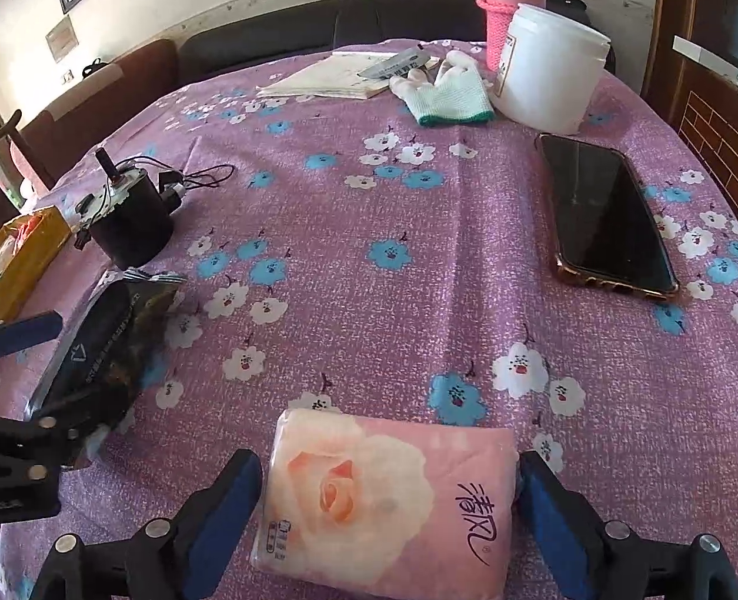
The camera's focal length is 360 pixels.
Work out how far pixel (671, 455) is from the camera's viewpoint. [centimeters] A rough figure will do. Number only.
10
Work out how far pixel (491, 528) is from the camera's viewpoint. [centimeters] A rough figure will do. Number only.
8
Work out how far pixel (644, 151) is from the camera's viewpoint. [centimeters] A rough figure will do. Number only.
21
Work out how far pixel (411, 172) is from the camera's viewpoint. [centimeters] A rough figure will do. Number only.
24
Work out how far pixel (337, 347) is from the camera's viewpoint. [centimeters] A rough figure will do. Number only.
15
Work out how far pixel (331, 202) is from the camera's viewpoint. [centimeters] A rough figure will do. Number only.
22
